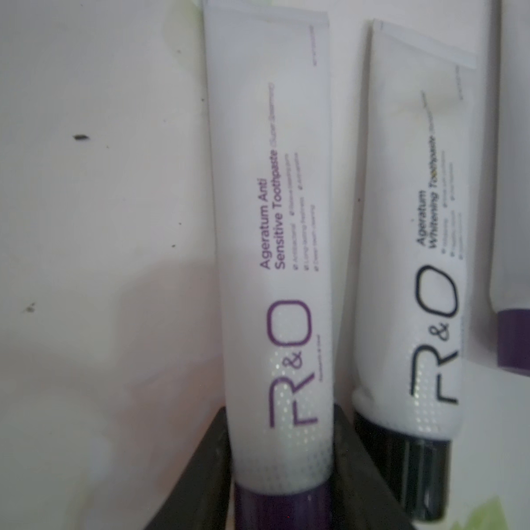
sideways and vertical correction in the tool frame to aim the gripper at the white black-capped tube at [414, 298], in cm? To line the gripper up with the white black-capped tube at [414, 298] in its own frame, it should move 3.8 cm to the right and 3.9 cm up.
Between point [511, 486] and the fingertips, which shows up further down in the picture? Point [511, 486] is further down in the picture.
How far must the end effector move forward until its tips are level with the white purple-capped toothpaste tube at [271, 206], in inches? The approach-axis offset between the TCP and the white purple-capped toothpaste tube at [271, 206] is 0.8 in.
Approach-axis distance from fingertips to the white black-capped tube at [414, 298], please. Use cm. Along the tool axis, the white black-capped tube at [414, 298] sits beyond the tool tip by 1.1 cm.
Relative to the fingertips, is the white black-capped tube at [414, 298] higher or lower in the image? The white black-capped tube at [414, 298] is higher in the image.
